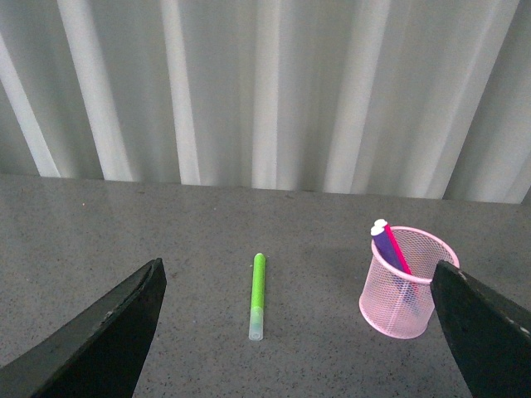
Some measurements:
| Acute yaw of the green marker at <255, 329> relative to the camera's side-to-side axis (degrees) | 90 |
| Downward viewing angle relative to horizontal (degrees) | 30 |
